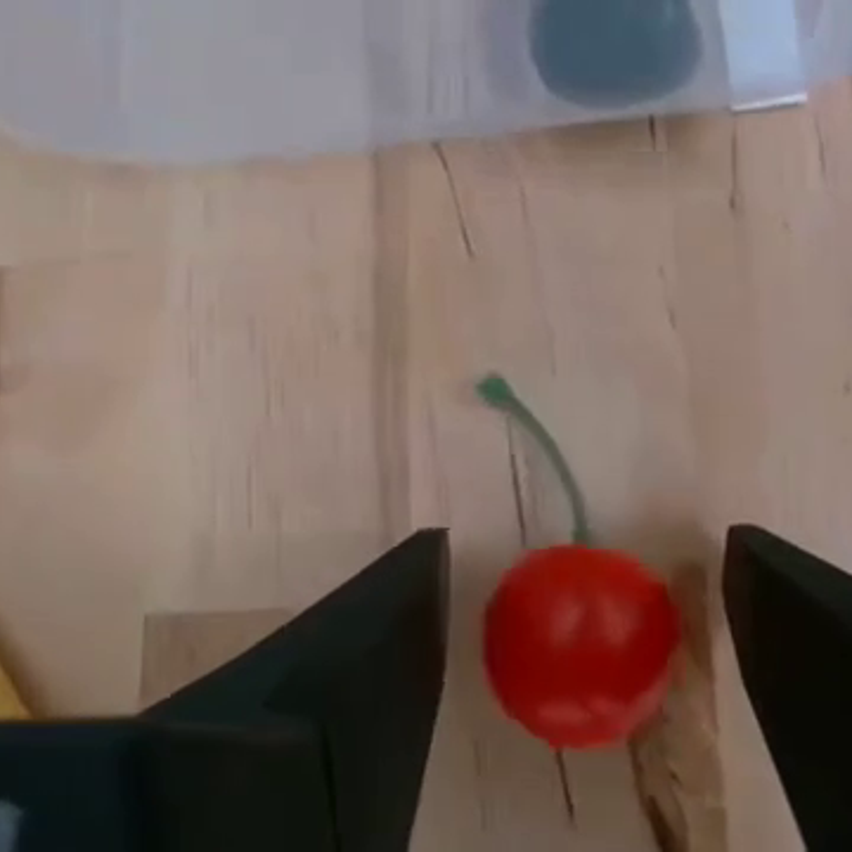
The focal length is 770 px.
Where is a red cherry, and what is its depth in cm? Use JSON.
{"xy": [583, 614], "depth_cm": 9.9}
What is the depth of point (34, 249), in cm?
13.9
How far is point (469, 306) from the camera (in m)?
0.126
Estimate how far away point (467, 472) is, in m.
0.120
